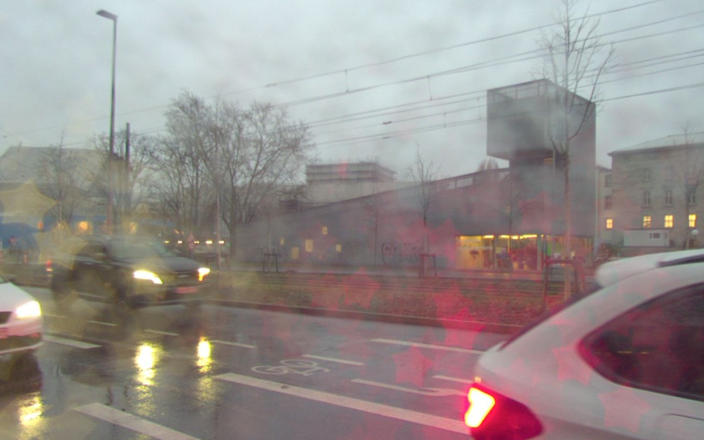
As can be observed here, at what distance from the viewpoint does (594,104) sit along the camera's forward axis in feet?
36.0

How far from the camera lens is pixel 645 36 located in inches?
77.9

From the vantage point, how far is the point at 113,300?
12472 mm

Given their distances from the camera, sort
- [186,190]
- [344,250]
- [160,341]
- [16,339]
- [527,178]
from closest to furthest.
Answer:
[16,339]
[160,341]
[527,178]
[344,250]
[186,190]

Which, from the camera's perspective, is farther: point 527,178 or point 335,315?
point 527,178

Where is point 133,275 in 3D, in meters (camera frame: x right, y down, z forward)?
(-4.61, 1.13, 12.47)

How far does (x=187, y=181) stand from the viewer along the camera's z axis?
65.1 m

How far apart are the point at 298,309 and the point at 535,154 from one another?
119ft

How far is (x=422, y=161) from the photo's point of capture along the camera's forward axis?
83.5 feet

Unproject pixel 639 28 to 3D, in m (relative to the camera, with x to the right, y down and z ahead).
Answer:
(0.90, -0.58, 1.85)

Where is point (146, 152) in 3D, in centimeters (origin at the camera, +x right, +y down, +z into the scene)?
(-2235, -706, 6476)

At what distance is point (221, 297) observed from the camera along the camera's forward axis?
15064 millimetres

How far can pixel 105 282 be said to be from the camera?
1286 centimetres

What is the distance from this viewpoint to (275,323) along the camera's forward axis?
10847 millimetres

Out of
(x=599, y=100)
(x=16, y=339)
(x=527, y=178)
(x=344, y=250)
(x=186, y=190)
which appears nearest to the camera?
(x=16, y=339)

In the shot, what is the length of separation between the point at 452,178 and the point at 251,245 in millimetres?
26753

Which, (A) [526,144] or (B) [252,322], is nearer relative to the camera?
(B) [252,322]

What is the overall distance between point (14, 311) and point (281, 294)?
9248 mm

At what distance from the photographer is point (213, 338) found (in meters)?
17.1

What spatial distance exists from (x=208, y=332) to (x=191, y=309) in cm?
435

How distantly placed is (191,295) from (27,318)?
504 cm

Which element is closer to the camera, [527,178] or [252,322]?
[252,322]

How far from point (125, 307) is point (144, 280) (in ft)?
2.16
